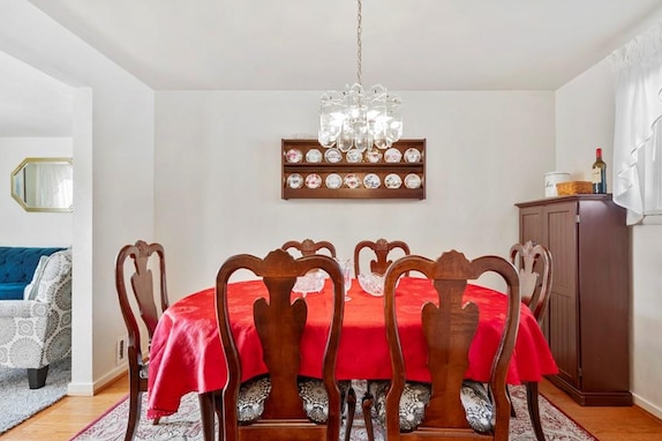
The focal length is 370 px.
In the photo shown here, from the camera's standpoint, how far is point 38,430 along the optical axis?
216 cm

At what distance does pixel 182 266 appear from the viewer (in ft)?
11.3

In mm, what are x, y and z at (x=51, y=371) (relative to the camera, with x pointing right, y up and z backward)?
(-2276, -1230, -3039)

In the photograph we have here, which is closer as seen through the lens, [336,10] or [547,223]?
[336,10]

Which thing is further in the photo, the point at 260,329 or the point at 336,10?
the point at 336,10

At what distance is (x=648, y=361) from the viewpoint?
2.25 m

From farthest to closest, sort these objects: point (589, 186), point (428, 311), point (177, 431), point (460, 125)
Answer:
point (460, 125), point (589, 186), point (177, 431), point (428, 311)

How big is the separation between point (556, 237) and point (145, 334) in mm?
3546

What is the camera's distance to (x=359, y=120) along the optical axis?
2063 millimetres

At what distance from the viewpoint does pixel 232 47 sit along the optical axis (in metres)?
2.62

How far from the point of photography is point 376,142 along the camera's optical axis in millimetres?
2150

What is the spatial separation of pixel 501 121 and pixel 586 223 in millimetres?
1332

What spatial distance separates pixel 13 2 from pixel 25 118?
112 inches

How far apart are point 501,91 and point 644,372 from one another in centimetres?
247

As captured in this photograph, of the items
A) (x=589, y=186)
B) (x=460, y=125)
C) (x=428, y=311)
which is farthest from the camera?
(x=460, y=125)

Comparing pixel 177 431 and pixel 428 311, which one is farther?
pixel 177 431

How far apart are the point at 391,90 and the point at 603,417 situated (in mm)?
2922

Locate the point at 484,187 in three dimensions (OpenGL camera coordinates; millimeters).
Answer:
(1428, 303, -3344)

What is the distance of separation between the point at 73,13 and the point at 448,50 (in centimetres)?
238

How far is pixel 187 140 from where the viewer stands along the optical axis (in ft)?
11.4

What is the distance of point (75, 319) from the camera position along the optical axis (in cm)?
267

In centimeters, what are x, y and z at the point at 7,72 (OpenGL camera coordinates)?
(-265, 121, -314)

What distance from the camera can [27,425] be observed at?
2.20m
